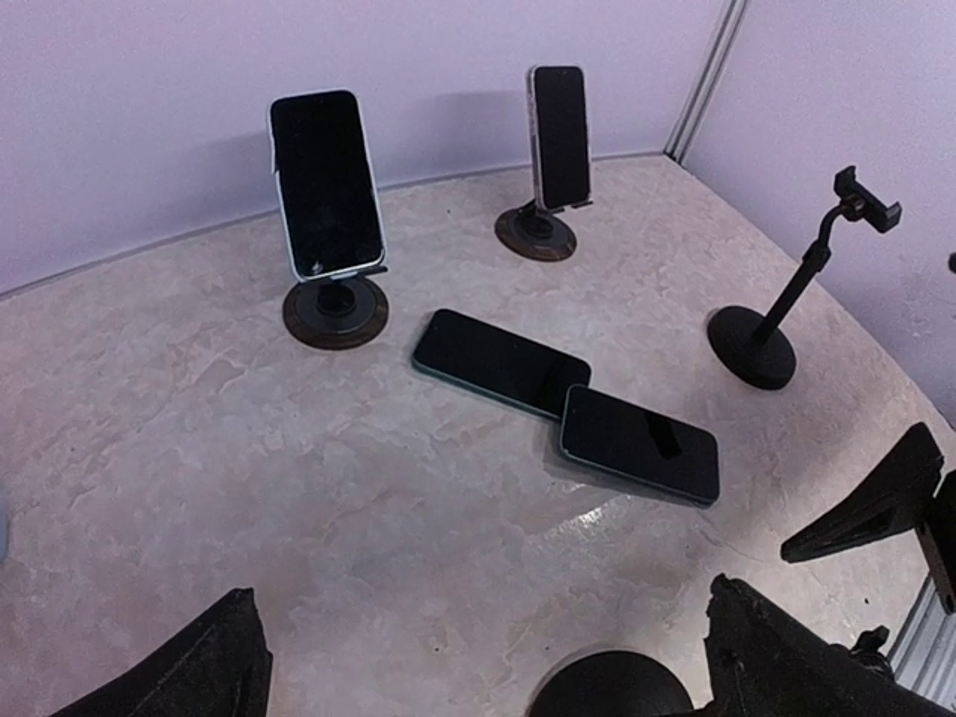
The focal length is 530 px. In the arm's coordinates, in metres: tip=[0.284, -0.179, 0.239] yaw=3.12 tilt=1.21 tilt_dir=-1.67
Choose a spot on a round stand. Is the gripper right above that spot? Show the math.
Round stand: at (330, 314)
Going straight down, the gripper lands at: (410, 709)
Gap right in the image ≈ -0.086 m
Gap up in the image ≈ 0.297 m
Image right, in the arm's axes = (cos(yaw), sin(yaw)) = (cos(3.12), sin(3.12)) = (-1.000, 0.022)
Image up, in the arm's axes = (-sin(yaw), cos(yaw)) = (-0.022, -1.000)
Move = gap right × image right + gap up × image up = -0.086 × (-1.000, 0.022) + 0.297 × (-0.022, -1.000) = (0.079, -0.299) m
New position = tip + move = (0.284, -0.179) + (0.079, -0.299) = (0.363, -0.478) m
Length of the move = √(0.079² + (-0.299)²) = 0.309 m
Lined up (within 0.02 m)? 0.309 ≥ 0.02, so no
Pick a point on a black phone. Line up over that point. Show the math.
Black phone: at (463, 350)
Going straight down, the gripper lands at: (410, 709)
Gap right in the image ≈ 0.028 m
Gap up in the image ≈ 0.278 m
Image right, in the arm's axes = (cos(yaw), sin(yaw)) = (cos(3.12), sin(3.12)) = (-1.000, 0.022)
Image up, in the arm's axes = (-sin(yaw), cos(yaw)) = (-0.022, -1.000)
Move = gap right × image right + gap up × image up = 0.028 × (-1.000, 0.022) + 0.278 × (-0.022, -1.000) = (-0.034, -0.277) m
New position = tip + move = (0.284, -0.179) + (-0.034, -0.277) = (0.250, -0.456) m
Length of the move = √((-0.034)² + (-0.277)²) = 0.279 m
Lined up to begin with (within 0.02 m)? 0.279 ≥ 0.02, so no
